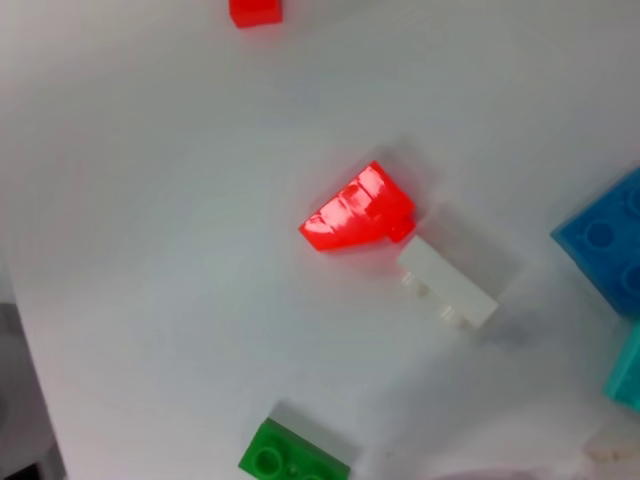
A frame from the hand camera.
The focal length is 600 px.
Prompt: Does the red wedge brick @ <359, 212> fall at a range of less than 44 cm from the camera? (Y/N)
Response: Y

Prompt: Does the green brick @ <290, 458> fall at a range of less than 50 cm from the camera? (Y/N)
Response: Y

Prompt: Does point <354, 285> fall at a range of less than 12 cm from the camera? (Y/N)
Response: N

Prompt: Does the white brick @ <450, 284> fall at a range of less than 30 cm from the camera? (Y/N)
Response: Y

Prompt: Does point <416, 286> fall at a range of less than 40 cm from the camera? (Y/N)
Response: Y

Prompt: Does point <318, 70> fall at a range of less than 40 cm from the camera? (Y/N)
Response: Y

